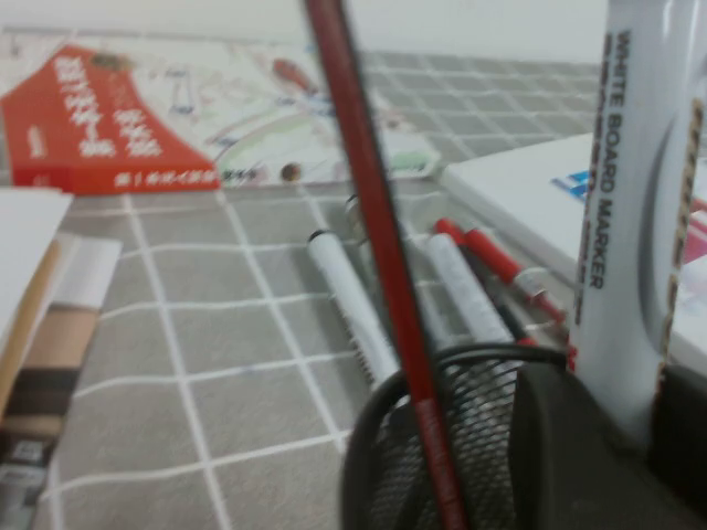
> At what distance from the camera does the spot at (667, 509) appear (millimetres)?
67 millimetres.
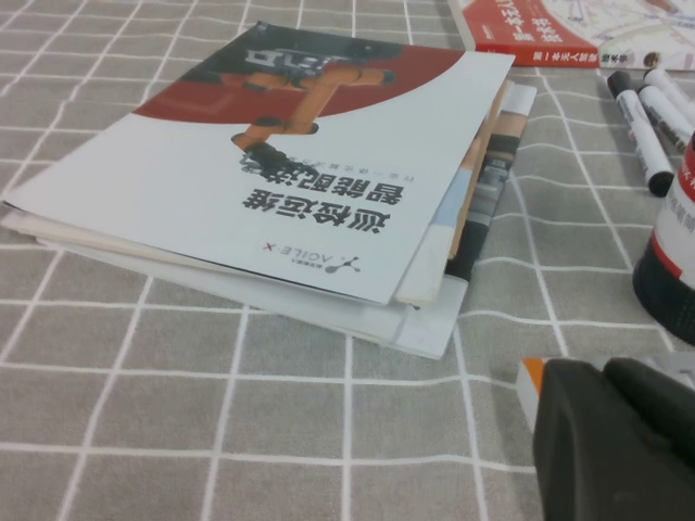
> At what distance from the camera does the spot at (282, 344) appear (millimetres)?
288 millimetres.
